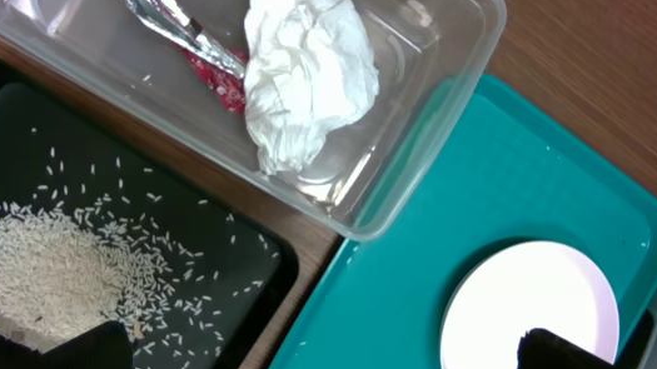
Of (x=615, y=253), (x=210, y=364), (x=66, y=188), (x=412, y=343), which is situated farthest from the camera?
(x=615, y=253)

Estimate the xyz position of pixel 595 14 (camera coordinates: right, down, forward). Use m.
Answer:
(0.259, -0.166, 0.400)

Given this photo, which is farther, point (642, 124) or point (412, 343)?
point (642, 124)

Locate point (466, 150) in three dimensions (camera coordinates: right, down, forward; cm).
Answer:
(12.6, -3.1, 37.5)

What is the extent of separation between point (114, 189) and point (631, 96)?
1.607 feet

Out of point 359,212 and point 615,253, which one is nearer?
point 359,212

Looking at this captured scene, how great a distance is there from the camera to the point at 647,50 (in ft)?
1.35

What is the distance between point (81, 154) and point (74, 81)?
5.5 centimetres

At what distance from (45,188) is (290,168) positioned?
0.19 meters

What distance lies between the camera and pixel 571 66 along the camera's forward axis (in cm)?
39.6

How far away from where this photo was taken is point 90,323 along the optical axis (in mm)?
313

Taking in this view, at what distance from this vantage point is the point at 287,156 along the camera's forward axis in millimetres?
311

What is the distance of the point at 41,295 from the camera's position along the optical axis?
12.06 inches

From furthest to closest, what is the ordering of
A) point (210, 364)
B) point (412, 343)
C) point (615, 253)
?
point (615, 253) > point (412, 343) > point (210, 364)

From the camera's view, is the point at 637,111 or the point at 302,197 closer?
the point at 302,197

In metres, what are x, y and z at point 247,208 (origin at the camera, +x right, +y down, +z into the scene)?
(-0.068, 0.020, 0.338)

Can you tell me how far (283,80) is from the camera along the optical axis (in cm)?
29.2

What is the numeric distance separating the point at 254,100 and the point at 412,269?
202mm

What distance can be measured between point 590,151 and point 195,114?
36.1 centimetres

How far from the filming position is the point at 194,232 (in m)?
0.33

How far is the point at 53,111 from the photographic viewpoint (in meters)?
0.31

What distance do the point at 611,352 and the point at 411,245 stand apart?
23.5cm

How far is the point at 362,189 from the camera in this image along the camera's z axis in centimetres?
35.3
